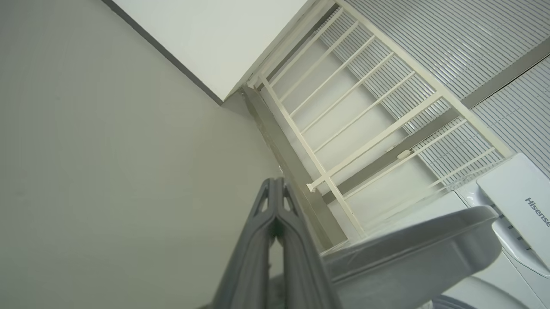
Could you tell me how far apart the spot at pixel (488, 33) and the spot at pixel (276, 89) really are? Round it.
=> Best guess: 1.4 metres.
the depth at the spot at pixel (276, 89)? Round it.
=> Close to 1.9 metres.
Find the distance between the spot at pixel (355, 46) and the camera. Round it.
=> It's 1.5 metres away.
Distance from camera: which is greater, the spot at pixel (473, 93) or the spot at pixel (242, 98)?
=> Probably the spot at pixel (242, 98).
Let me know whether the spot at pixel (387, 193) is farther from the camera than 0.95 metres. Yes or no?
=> yes
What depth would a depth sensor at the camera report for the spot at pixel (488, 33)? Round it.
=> Maybe 1.0 metres.
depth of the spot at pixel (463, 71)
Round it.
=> Around 1.1 metres.
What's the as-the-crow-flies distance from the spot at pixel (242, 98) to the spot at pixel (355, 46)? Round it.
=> 1.1 metres
